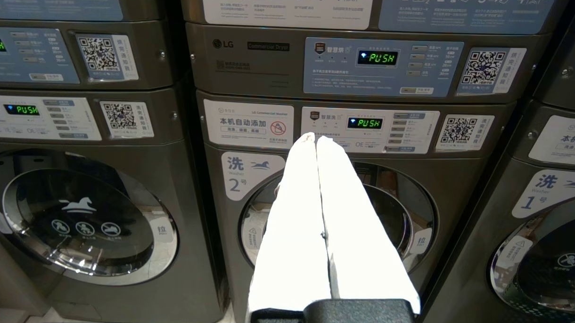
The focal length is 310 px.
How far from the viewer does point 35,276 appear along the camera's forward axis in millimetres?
1058

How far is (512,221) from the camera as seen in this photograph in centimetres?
77.2

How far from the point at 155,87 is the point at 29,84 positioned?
0.816 feet

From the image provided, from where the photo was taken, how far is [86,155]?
73.1 cm

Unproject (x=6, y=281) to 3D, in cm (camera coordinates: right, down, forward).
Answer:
(-100.7, 43.0, 109.4)

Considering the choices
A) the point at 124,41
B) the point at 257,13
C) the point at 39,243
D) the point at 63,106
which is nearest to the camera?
the point at 257,13

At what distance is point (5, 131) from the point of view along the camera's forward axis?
2.280 feet

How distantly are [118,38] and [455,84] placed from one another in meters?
0.645

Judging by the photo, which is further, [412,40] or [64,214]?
[64,214]

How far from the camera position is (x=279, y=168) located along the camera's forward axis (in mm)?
722

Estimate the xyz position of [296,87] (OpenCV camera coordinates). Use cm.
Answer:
(1.8, -14.3, 60.3)

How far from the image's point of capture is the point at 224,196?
0.794m

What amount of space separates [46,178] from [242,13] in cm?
67.7

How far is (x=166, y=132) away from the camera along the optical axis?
70.6 cm

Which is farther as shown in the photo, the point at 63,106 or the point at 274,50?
the point at 63,106

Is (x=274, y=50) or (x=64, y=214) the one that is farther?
(x=64, y=214)

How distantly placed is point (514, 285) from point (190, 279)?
3.304 ft

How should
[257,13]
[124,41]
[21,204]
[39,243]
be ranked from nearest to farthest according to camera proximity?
[257,13] < [124,41] < [21,204] < [39,243]

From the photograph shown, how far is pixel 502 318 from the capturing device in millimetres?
999

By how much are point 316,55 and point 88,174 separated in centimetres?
63.8

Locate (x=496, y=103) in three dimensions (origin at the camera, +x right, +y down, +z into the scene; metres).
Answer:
(0.420, -0.117, 0.619)

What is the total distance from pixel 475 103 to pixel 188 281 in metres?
0.972

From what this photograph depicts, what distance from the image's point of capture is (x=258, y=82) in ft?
1.978
